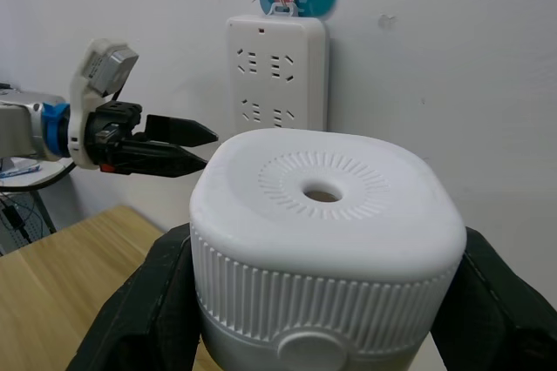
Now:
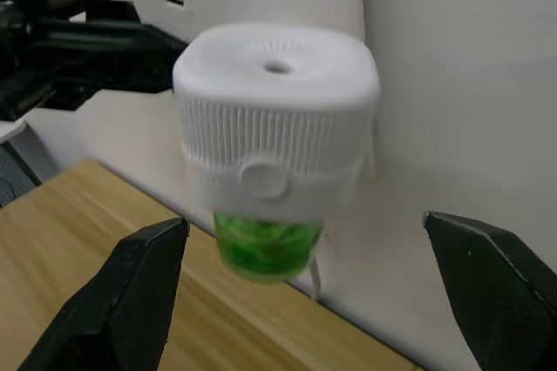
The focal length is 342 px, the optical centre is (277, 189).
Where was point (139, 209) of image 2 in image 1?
hidden
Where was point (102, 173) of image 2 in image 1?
[133, 218]
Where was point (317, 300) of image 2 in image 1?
hidden
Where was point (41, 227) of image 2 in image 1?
[72, 257]
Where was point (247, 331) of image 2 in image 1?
hidden
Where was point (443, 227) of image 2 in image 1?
on the gripper
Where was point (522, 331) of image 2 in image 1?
on the gripper
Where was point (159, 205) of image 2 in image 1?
hidden
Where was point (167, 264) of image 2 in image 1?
on the gripper
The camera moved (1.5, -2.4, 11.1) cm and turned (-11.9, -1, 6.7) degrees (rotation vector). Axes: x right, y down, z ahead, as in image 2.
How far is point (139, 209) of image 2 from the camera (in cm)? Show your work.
Same point in image 1: hidden, so can't triangulate
Depth ≈ 49.1 cm
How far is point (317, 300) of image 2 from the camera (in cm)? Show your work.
Same point in image 1: hidden, so can't triangulate
Depth ≈ 36.0 cm
